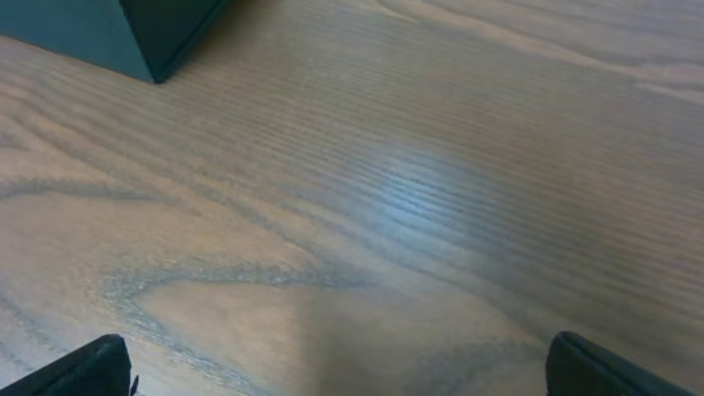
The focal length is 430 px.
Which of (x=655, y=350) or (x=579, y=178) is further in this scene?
(x=579, y=178)

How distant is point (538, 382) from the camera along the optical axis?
17.8 cm

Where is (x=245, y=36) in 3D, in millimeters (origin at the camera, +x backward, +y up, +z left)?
(-270, 101, 67)

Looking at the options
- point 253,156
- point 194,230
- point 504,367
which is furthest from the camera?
point 253,156

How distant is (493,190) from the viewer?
0.224 meters

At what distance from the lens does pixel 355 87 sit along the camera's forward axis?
25.4cm

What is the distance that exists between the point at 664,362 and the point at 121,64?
1.001 ft

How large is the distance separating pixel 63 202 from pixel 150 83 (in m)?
0.083

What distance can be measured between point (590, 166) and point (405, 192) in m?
0.102

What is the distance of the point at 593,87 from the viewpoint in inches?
10.48

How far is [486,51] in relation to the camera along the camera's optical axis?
0.907ft

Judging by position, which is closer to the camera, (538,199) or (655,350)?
(655,350)

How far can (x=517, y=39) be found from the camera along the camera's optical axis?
0.931 feet

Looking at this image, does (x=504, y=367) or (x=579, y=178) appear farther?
(x=579, y=178)

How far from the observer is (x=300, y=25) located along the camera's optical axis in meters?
0.278

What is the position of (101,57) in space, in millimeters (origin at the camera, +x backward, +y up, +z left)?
(-239, 80, 142)

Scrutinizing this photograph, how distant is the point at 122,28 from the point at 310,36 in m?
0.109

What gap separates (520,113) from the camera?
0.252 m

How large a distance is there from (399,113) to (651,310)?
15.4 centimetres

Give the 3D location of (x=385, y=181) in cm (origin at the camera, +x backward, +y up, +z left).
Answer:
(-22.2, 0.8, -1.7)

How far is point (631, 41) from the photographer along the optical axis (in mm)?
289

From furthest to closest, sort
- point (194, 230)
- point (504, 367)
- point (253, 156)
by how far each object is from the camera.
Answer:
1. point (253, 156)
2. point (194, 230)
3. point (504, 367)

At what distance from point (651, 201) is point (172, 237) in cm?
24.1
